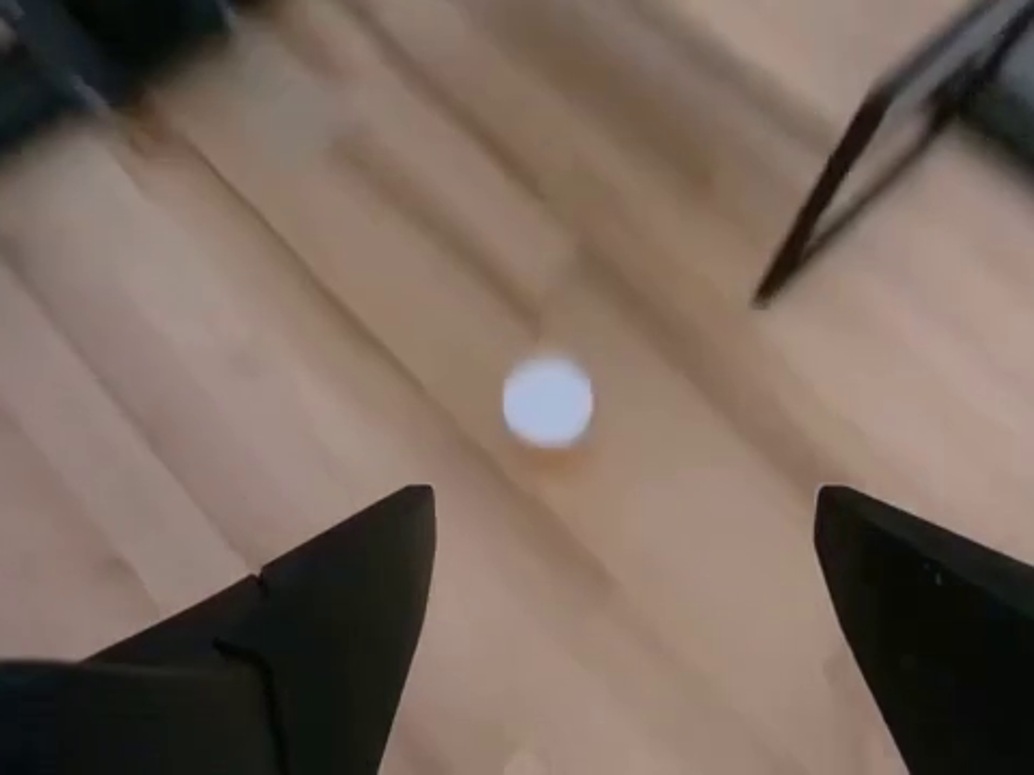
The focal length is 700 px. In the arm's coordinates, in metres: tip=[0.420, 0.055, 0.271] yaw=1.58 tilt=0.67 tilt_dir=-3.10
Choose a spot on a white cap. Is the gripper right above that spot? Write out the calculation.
White cap: pixel (546, 397)
Going straight down, the gripper lands at: (601, 588)
Error right in the picture: about -0.027 m
Error up in the picture: about 0.087 m
Picture right, in the arm's axes = (cos(yaw), sin(yaw)) = (cos(1.58), sin(1.58)) = (-0.009, 1.000)
Picture up, in the arm's axes = (-sin(yaw), cos(yaw)) = (-1.000, -0.009)
Move = error right * picture right + error up * picture up = -0.027 * (-0.009, 1.000) + 0.087 * (-1.000, -0.009) = (-0.087, -0.028) m
Goal = tip + move = (0.420, 0.055) + (-0.087, -0.028) = (0.333, 0.027) m
Length of the move = sqrt((-0.087)^2 + (-0.028)^2) = 0.091 m
Lined up (within 0.02 m)? 0.091 >= 0.02, so no
